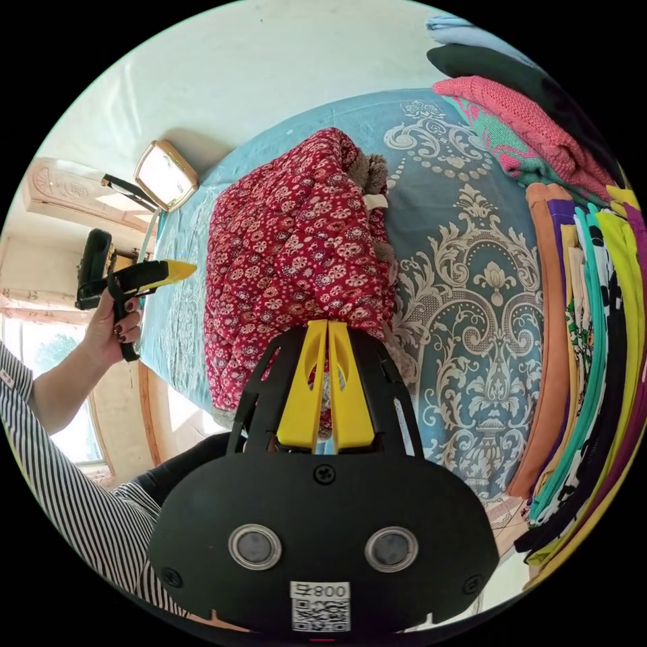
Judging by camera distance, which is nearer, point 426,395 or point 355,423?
point 355,423

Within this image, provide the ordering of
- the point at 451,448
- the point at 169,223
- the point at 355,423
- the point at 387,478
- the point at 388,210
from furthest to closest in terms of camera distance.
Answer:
the point at 169,223 → the point at 388,210 → the point at 451,448 → the point at 355,423 → the point at 387,478

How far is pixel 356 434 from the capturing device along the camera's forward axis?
6.1cm

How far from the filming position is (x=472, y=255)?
0.203m

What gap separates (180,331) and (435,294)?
698mm

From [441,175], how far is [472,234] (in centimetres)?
12.9

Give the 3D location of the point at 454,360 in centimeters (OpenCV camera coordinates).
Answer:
(16.5, 4.1, 20.8)

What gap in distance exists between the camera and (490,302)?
190mm

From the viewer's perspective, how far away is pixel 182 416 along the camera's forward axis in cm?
161.1

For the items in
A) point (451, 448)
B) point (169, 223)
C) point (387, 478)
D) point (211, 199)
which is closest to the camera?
point (387, 478)

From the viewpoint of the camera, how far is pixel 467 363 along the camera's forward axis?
0.651 ft

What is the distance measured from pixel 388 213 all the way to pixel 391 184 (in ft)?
0.227

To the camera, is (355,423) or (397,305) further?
(397,305)

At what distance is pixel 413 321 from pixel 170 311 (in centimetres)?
78.4

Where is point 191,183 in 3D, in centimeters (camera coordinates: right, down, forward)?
(-60.4, -64.4, 56.0)

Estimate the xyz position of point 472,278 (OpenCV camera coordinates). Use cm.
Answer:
(19.7, -6.7, 20.3)

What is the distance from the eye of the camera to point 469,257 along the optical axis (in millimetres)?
205

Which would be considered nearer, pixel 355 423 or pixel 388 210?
pixel 355 423

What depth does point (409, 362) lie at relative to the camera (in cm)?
22.8

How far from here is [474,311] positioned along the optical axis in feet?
0.659

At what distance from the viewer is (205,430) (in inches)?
54.80

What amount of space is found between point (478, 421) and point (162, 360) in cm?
94.5

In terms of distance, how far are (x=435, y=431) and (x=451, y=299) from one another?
0.174 m
